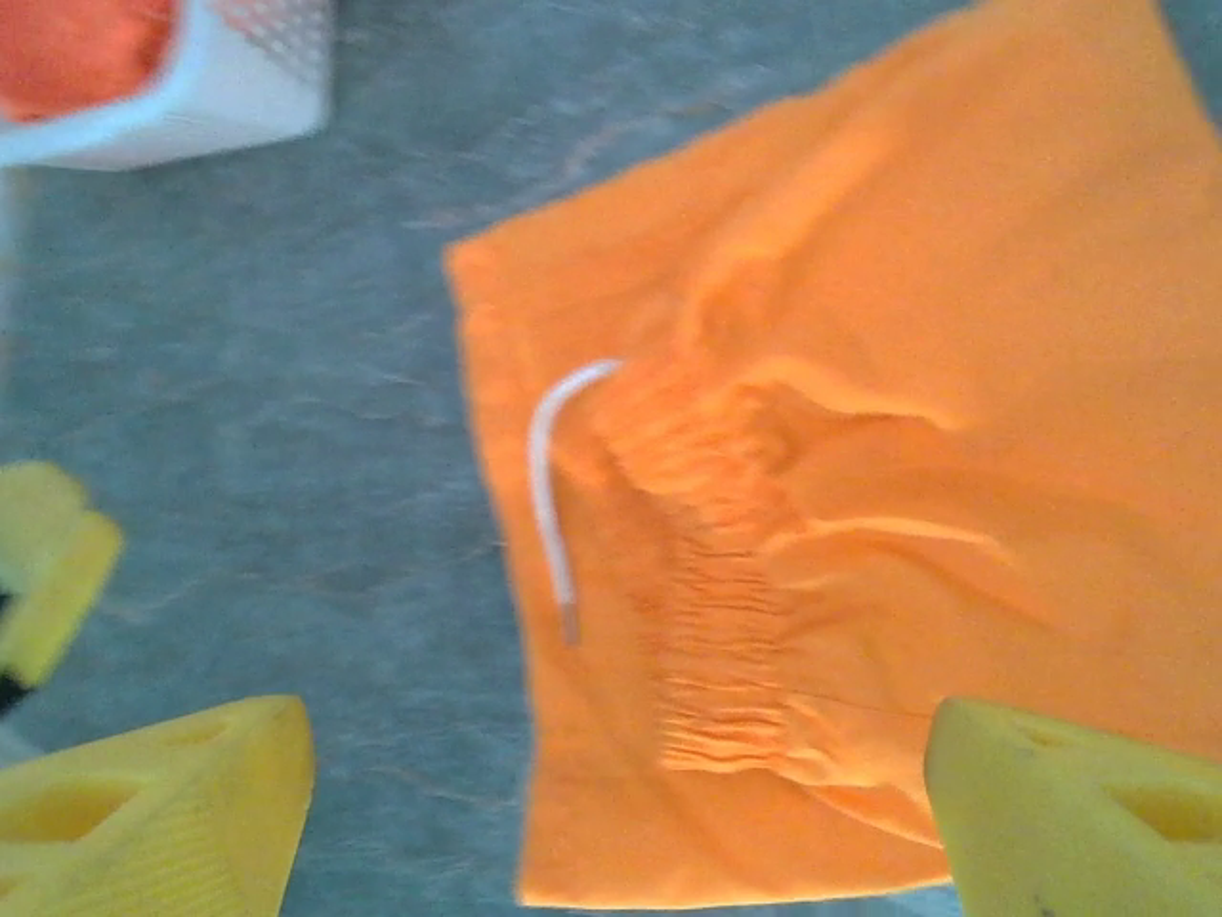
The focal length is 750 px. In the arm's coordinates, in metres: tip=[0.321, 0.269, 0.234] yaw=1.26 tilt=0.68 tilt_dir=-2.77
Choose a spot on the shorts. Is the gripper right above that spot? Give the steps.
Shorts: pixel (898, 480)
Going straight down, the gripper lands at: (856, 585)
Offset right in the image ~ 0.013 m
Offset up in the image ~ 0.035 m
Image right, in the arm's axes = (cos(yaw), sin(yaw)) = (cos(1.26), sin(1.26)) = (0.306, 0.952)
Image up, in the arm's axes = (-sin(yaw), cos(yaw)) = (-0.952, 0.306)
Move = offset right * image right + offset up * image up = 0.013 * (0.306, 0.952) + 0.035 * (-0.952, 0.306) = (-0.029, 0.023) m
Target = tip + move = (0.321, 0.269) + (-0.029, 0.023) = (0.292, 0.292) m
Distance to move = sqrt((-0.029)**2 + 0.023**2) = 0.037 m
Lined up (within 0.02 m)? 0.037 >= 0.02, so no
